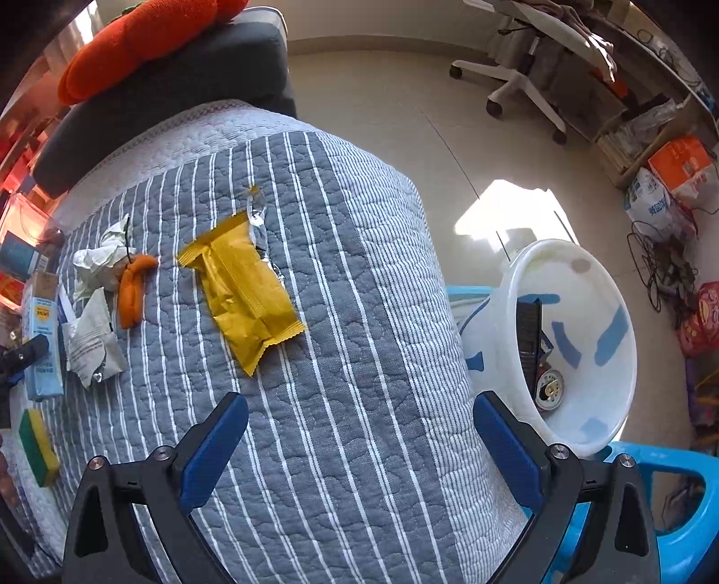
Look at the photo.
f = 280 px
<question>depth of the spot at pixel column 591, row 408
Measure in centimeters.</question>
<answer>Maybe 19.8 centimeters.</answer>
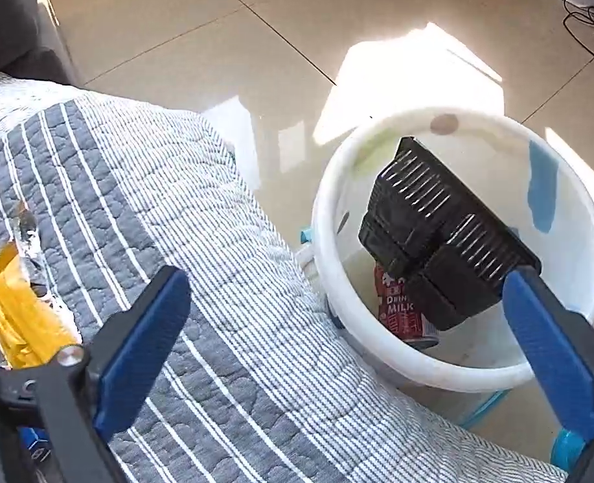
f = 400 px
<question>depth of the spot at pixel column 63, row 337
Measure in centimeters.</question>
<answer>Maybe 20.4 centimeters.</answer>
